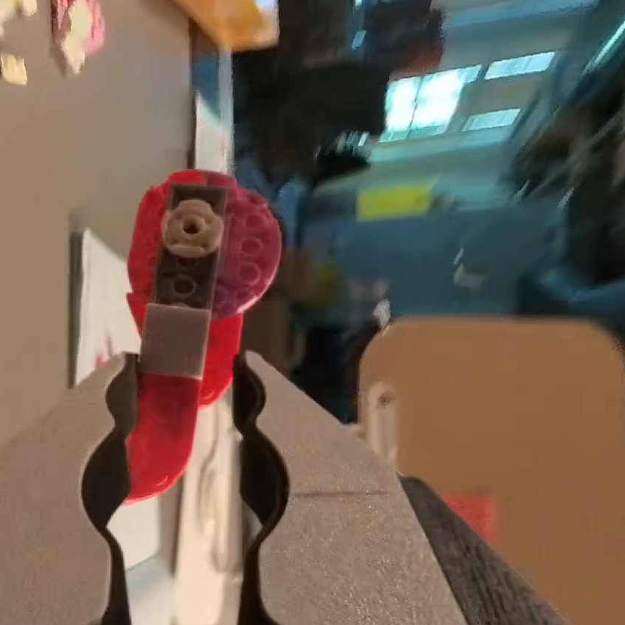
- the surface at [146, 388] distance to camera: 14 cm
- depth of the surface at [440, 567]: 8 cm
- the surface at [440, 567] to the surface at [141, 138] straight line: 40 cm
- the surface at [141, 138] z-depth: 42 cm
